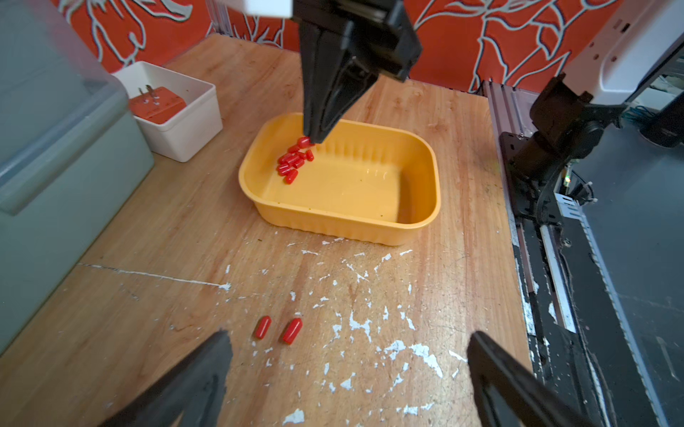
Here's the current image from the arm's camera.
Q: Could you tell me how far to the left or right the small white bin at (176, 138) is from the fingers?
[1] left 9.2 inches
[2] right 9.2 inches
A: 1
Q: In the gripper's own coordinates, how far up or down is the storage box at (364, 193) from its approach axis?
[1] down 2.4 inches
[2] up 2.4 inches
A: 1
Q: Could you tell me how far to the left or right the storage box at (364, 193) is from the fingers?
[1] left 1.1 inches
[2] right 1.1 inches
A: 2
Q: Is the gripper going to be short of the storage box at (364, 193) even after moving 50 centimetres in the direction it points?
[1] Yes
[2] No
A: 2
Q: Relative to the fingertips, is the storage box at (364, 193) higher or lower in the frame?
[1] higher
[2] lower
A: 1
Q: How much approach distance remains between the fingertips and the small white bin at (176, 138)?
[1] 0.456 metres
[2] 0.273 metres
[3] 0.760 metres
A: 2
